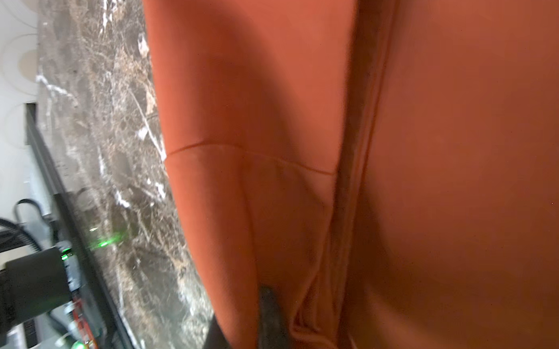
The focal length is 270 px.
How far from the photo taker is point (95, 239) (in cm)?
27.5

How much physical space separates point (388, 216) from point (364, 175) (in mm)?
12

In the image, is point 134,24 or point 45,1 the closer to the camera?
point 134,24

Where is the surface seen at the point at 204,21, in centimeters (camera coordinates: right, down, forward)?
(-2.3, -4.4, 7.7)

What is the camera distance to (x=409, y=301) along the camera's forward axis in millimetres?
83

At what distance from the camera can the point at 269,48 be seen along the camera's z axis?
0.253 feet

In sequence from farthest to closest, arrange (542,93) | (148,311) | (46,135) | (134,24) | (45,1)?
1. (46,135)
2. (45,1)
3. (148,311)
4. (134,24)
5. (542,93)

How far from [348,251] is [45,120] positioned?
1.499 feet

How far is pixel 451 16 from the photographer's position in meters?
0.06

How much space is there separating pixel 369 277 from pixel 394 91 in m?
0.05

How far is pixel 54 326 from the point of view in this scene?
1.047 feet

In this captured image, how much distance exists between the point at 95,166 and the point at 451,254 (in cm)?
28.9

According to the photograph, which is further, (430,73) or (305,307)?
(305,307)

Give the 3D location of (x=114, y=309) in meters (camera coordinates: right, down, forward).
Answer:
(-0.167, 0.126, 0.262)

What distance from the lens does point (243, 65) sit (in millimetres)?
78

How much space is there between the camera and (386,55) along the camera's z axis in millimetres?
71

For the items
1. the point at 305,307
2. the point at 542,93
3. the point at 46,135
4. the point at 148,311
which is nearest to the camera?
the point at 542,93

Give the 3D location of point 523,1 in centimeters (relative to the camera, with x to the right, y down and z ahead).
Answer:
(4.8, -3.2, 5.8)

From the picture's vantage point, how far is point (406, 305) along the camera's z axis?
8.4 centimetres

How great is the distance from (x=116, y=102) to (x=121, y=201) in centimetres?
8.0

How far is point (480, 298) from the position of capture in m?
0.07

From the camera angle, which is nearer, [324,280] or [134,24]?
[324,280]

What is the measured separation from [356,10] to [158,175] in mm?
155
